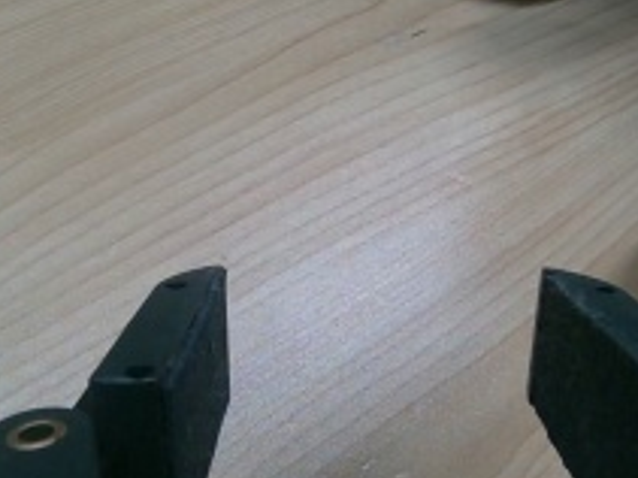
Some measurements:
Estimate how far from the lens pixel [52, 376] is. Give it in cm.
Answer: 14 cm
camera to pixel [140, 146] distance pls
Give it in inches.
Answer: 7 in
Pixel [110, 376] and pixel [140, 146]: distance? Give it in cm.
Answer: 13 cm
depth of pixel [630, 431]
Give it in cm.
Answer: 7 cm
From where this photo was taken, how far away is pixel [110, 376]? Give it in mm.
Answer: 70 mm
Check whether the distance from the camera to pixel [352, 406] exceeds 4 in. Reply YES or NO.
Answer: YES
